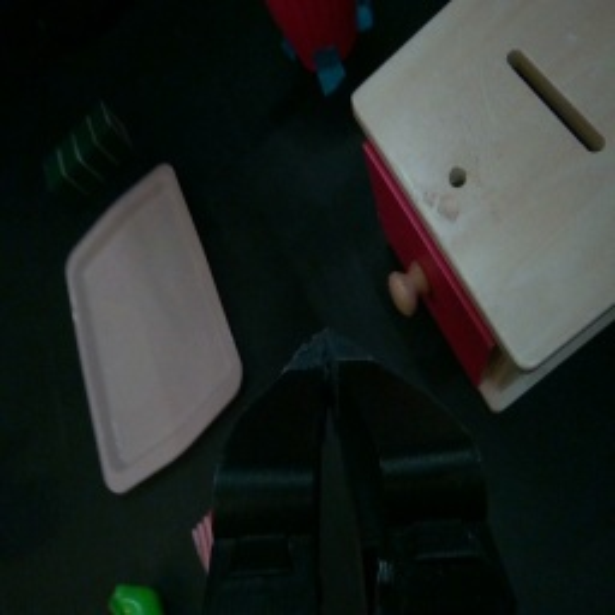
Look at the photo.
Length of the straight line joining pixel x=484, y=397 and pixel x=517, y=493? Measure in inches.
2.0 in or so.
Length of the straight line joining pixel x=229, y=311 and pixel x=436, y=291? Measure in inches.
7.3 in or so.
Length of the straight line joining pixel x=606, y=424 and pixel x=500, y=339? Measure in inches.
5.2 in or so.
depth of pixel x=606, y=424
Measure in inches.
About 9.4 in from the camera.
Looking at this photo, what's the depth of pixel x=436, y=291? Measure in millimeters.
Looks like 229 mm.
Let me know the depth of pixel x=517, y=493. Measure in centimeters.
24.4 cm from the camera.
